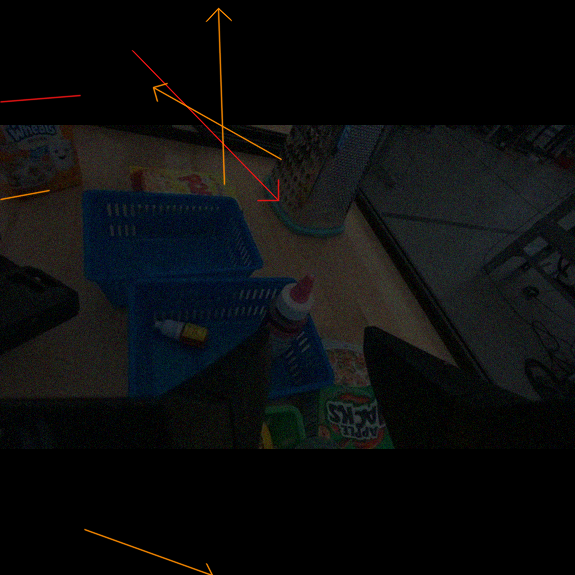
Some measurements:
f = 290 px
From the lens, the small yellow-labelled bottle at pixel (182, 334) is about 26 centimeters away.
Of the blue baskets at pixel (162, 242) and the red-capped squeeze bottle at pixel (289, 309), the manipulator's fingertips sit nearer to the red-capped squeeze bottle.
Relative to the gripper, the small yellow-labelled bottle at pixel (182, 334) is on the left.
